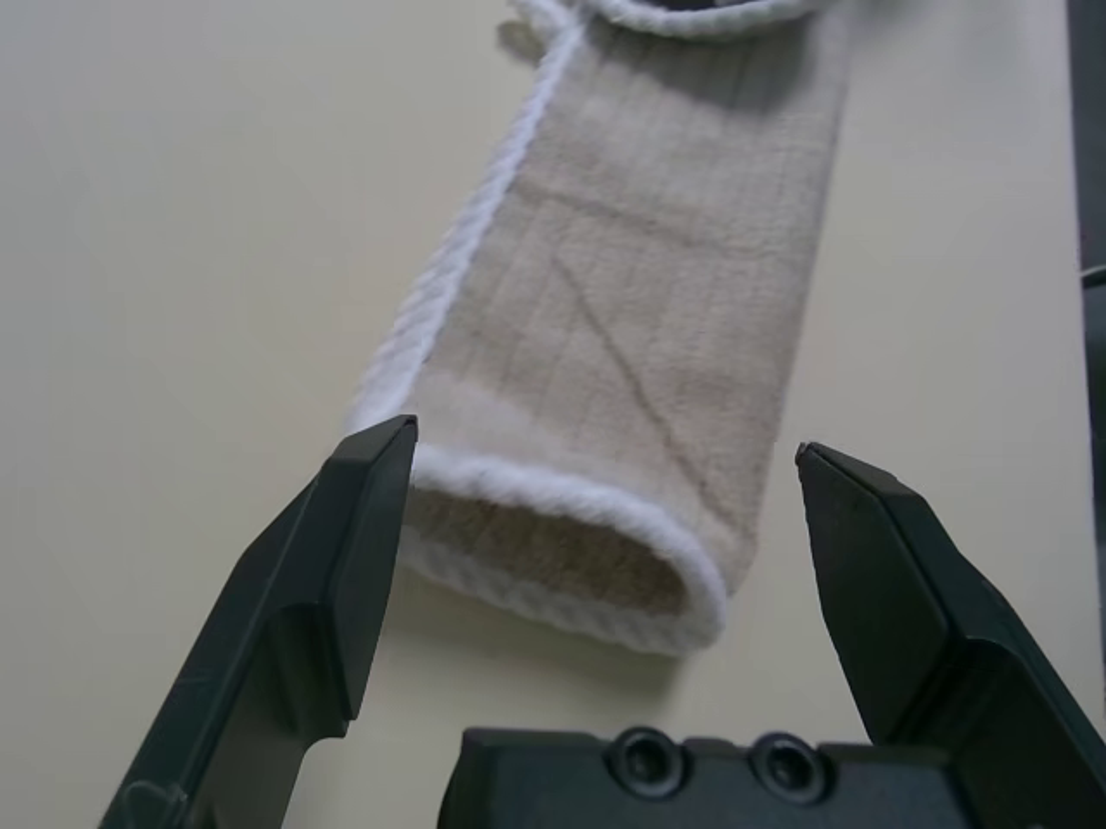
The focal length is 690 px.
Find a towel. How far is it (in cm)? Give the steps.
Pixel: (590, 349)
Opposite edges: (433, 264), (797, 338)
Size in pixels = √((797 - 433)² + (338 - 264)²) = 371 px
Actual size ≈ 11.9 cm
Distance from the camera = focal length × actual size / size in pixels = 690 × 11.9 / 371 = 22.1 cm
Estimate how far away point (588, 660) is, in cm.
18.6
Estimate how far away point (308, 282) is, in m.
0.234
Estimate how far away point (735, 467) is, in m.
0.184
